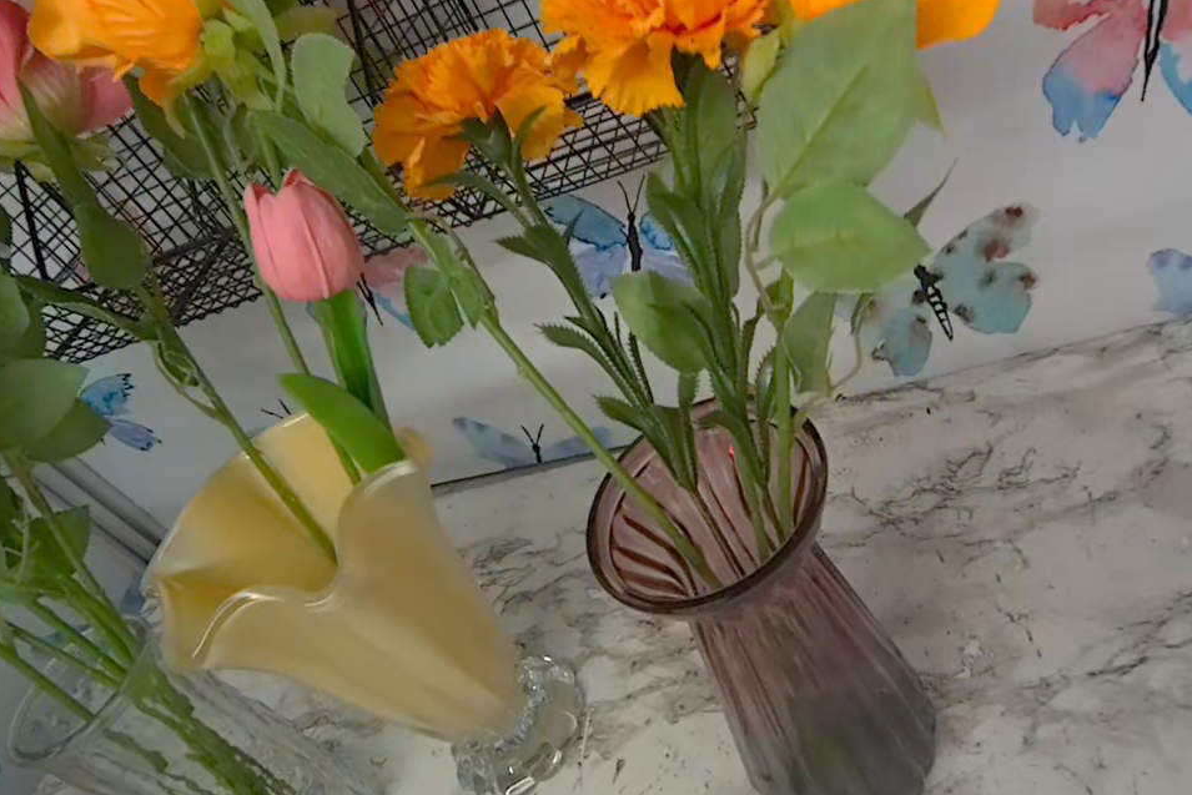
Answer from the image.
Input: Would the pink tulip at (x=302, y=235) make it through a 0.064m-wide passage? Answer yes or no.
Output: yes
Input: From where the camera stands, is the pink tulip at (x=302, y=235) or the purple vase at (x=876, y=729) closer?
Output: the pink tulip
